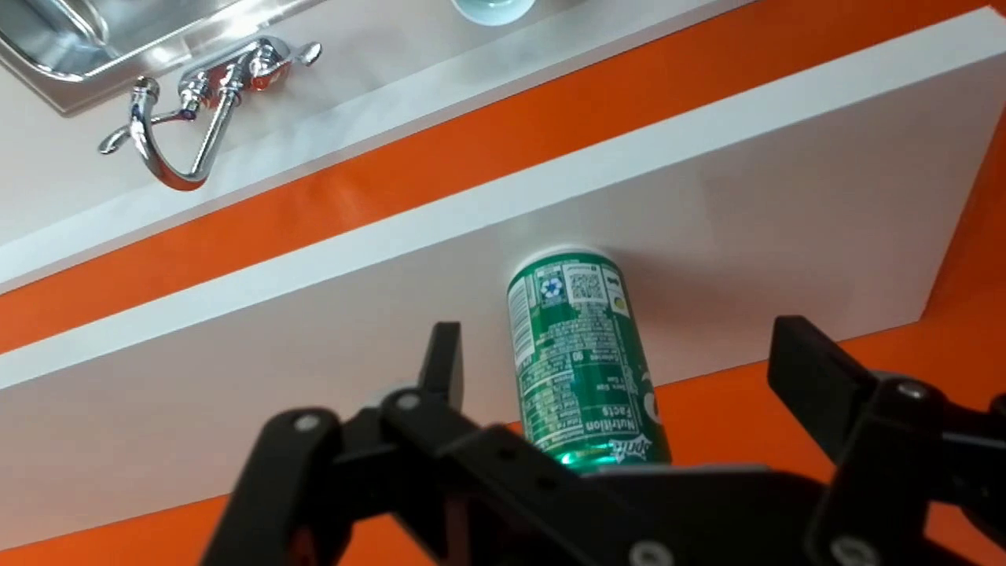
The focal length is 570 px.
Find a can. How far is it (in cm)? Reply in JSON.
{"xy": [582, 354], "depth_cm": 22.8}
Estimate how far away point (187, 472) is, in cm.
42.0
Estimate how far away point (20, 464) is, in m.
0.381
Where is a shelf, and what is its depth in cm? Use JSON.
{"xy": [746, 213], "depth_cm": 25.6}
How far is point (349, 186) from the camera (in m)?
0.688
